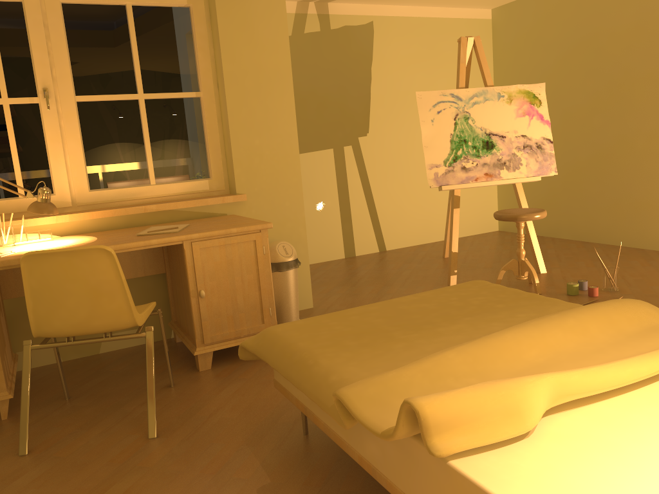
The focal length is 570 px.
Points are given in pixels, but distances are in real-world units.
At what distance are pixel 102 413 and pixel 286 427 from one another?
2.91 ft

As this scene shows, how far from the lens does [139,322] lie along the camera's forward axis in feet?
7.86

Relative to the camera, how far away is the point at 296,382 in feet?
5.97

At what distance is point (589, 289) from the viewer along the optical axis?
3682 millimetres

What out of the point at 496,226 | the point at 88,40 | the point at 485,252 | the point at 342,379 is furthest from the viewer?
the point at 496,226

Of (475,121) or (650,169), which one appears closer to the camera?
(475,121)

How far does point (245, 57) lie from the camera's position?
3559 mm

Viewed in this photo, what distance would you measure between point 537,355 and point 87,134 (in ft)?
9.21

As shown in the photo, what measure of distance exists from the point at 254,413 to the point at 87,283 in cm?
87

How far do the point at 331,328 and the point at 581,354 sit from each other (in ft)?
2.81

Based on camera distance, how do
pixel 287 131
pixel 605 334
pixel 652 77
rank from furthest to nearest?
pixel 652 77 > pixel 287 131 > pixel 605 334

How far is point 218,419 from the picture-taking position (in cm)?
240

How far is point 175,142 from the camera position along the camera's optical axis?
358 centimetres

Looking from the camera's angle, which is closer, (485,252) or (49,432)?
(49,432)

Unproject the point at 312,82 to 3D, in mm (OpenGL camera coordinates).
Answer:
(-158, 1528, -5281)

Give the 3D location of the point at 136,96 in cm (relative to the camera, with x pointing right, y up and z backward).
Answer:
(-116, 90, -343)

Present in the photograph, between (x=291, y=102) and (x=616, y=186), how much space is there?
124 inches

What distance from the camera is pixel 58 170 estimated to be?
328 cm

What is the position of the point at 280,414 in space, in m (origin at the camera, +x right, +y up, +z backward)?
(-0.20, -0.70, -2.39)

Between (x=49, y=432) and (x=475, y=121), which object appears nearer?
(x=49, y=432)

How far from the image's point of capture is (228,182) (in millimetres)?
3748

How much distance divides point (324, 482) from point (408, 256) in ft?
12.3

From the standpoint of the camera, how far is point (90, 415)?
254 centimetres
